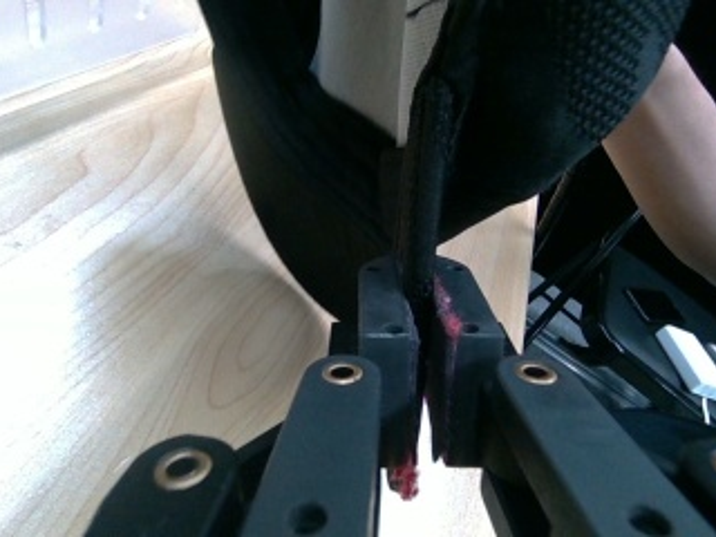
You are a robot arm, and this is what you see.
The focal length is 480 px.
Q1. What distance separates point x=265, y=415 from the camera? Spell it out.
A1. Eight inches.

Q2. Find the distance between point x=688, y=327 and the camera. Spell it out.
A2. Thirty-four inches.

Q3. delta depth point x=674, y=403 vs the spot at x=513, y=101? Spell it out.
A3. Twenty-six inches.

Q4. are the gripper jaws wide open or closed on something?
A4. They're closed on the edge of a black fabric item.

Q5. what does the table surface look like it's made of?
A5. It looks like light-coloured wood or a wood-grain laminate.

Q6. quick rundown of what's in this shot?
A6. A dark gripper is pinching a black fabric item with a pale grey section over a light wood-grain table, with part of someone's bare arm at the right.

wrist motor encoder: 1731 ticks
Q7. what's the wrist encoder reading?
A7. 1731 ticks

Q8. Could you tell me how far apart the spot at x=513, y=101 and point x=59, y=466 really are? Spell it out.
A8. Seven inches.

